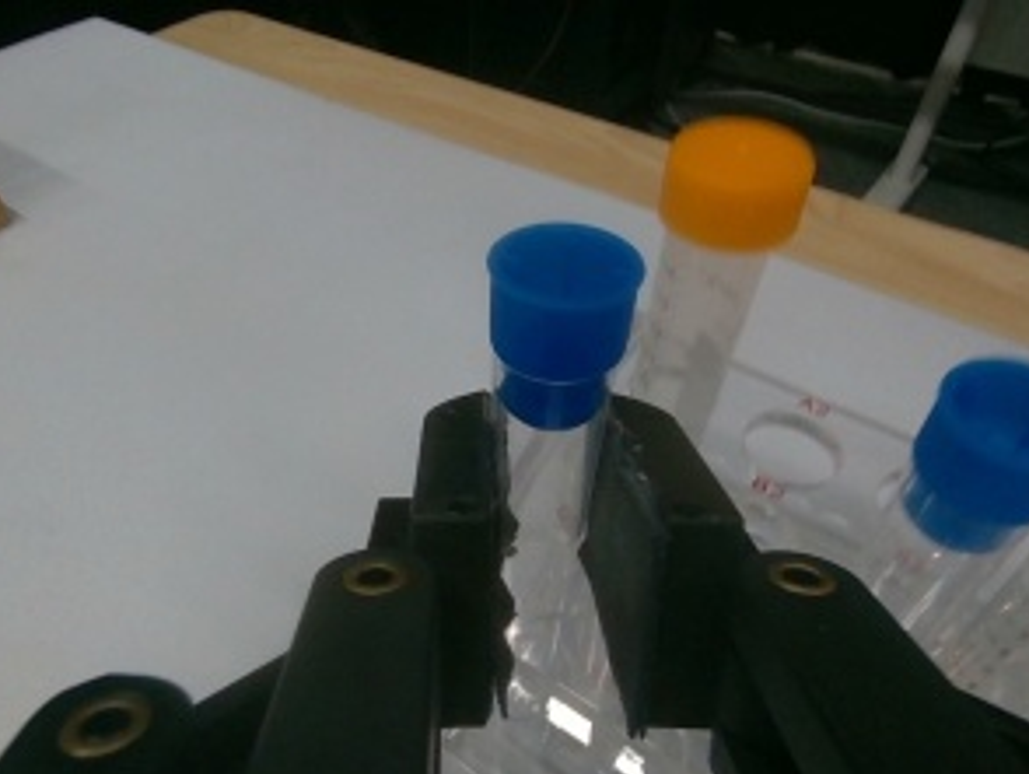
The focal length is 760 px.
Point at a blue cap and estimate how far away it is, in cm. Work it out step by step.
Position in the image: (565, 267)
Opposite edges: (565, 225), (565, 425)
Size in the image = 425 − 225 = 200 px
Actual size ≈ 1.8 cm
Distance = focal length × actual size / size in the image = 760 × 1.8 / 200 = 6.8 cm
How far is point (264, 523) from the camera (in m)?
0.212
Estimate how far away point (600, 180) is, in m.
0.374
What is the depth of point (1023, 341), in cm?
29.1
